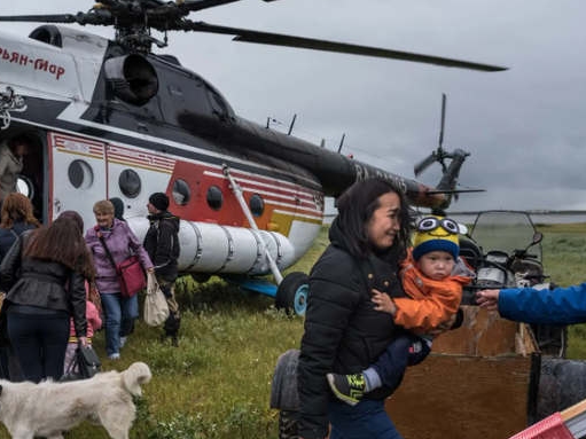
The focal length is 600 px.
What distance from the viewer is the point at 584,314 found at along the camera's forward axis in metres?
2.79

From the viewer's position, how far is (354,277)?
8.00 feet

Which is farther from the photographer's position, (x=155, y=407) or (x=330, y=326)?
(x=155, y=407)

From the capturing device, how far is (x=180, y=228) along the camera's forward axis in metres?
7.76

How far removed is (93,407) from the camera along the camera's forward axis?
3.82 m

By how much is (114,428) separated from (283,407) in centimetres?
116

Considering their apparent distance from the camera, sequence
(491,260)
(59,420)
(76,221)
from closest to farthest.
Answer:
(59,420)
(76,221)
(491,260)

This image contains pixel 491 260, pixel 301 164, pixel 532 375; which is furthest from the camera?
pixel 301 164

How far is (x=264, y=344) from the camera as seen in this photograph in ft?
23.3

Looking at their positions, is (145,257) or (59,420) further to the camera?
(145,257)

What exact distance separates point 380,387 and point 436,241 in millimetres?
675

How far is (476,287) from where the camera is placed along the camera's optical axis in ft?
15.0

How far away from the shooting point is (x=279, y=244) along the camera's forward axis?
961 cm

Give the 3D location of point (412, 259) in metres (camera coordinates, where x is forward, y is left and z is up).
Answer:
(2.70, -0.54, -0.18)

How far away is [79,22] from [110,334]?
3.94m

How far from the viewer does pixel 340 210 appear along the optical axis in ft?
8.58

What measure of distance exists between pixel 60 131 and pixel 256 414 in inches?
171

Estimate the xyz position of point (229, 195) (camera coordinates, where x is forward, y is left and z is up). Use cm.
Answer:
(936, 98, 37)

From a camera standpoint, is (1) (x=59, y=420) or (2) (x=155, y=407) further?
(2) (x=155, y=407)

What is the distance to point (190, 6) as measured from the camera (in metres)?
7.43

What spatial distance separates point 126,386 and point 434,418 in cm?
199

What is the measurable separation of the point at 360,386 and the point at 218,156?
7209 mm

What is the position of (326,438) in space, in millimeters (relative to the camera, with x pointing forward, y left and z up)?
(2394, -135, -886)
